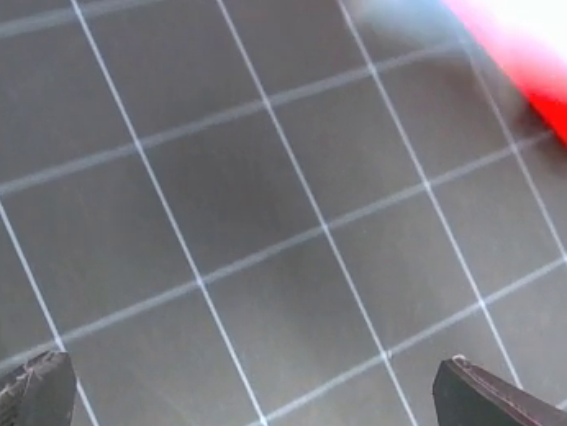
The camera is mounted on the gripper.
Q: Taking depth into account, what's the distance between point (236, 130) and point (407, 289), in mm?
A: 183 mm
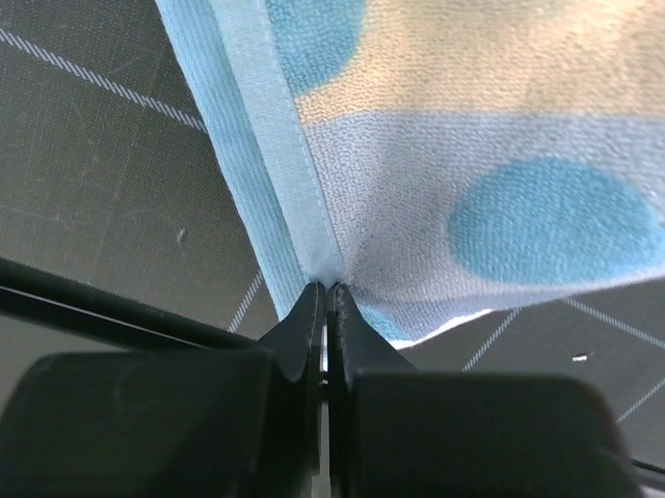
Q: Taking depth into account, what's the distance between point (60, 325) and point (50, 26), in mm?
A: 104 mm
